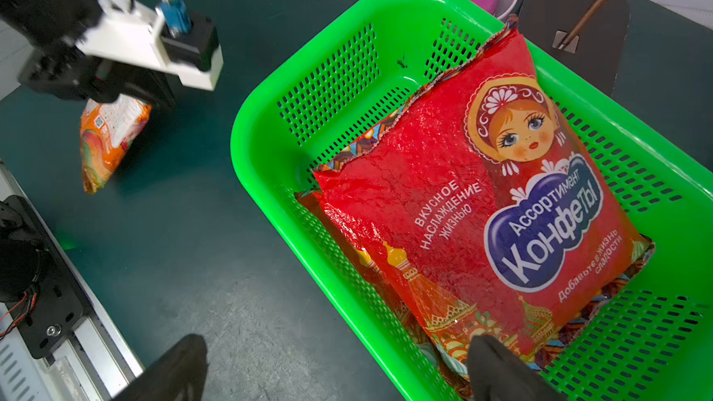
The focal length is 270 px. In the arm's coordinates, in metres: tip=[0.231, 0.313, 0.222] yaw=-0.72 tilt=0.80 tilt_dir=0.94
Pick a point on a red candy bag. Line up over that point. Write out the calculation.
Red candy bag: at (482, 195)
Going straight down, the gripper lands at: (345, 325)
Error right in the picture ≈ 0.109 m
Error up in the picture ≈ 0.091 m
Picture right, in the arm's axes = (cos(yaw), sin(yaw)) = (cos(-0.72), sin(-0.72)) = (0.752, -0.659)
Picture up, in the arm's axes = (-sin(yaw), cos(yaw)) = (0.659, 0.752)
Move = error right × picture right + error up × picture up = 0.109 × (0.752, -0.659) + 0.091 × (0.659, 0.752) = (0.142, -0.003) m
Goal = tip + move = (0.231, 0.313) + (0.142, -0.003) = (0.373, 0.310) m
Length of the move = √(0.142² + (-0.003)²) = 0.142 m
Lined up to begin with (within 0.02 m)? 0.142 ≥ 0.02, so no
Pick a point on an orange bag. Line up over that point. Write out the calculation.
Orange bag: at (111, 144)
Going straight down, the gripper lands at: (345, 325)
Error right in the picture ≈ -0.277 m
Error up in the picture ≈ 0.176 m
Picture right, in the arm's axes = (cos(yaw), sin(yaw)) = (cos(-0.72), sin(-0.72)) = (0.752, -0.659)
Picture up, in the arm's axes = (-sin(yaw), cos(yaw)) = (0.659, 0.752)
Move = error right × picture right + error up × picture up = -0.277 × (0.752, -0.659) + 0.176 × (0.659, 0.752) = (-0.092, 0.315) m
Goal = tip + move = (0.231, 0.313) + (-0.092, 0.315) = (0.139, 0.628) m
Length of the move = √((-0.092)² + 0.315²) = 0.328 m
Lined up to begin with (within 0.02 m)? 0.328 ≥ 0.02, so no
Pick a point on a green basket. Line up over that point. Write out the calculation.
Green basket: at (334, 85)
Going straight down, the gripper lands at: (345, 325)
Error right in the picture ≈ -0.012 m
Error up in the picture ≈ 0.226 m
Picture right, in the arm's axes = (cos(yaw), sin(yaw)) = (cos(-0.72), sin(-0.72)) = (0.752, -0.659)
Picture up, in the arm's axes = (-sin(yaw), cos(yaw)) = (0.659, 0.752)
Move = error right × picture right + error up × picture up = -0.012 × (0.752, -0.659) + 0.226 × (0.659, 0.752) = (0.140, 0.178) m
Goal = tip + move = (0.231, 0.313) + (0.140, 0.178) = (0.371, 0.491) m
Length of the move = √(0.140² + 0.178²) = 0.226 m
Lined up to begin with (within 0.02 m)? 0.226 ≥ 0.02, so no
